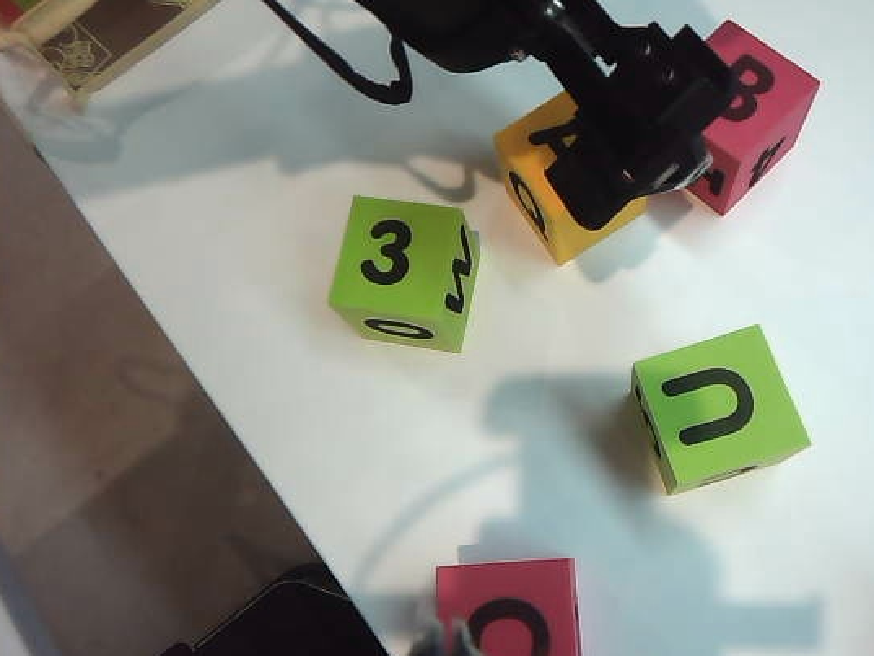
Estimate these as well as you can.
In the real world, how wide is the lime green cube near x=720, y=412?
5.4 centimetres
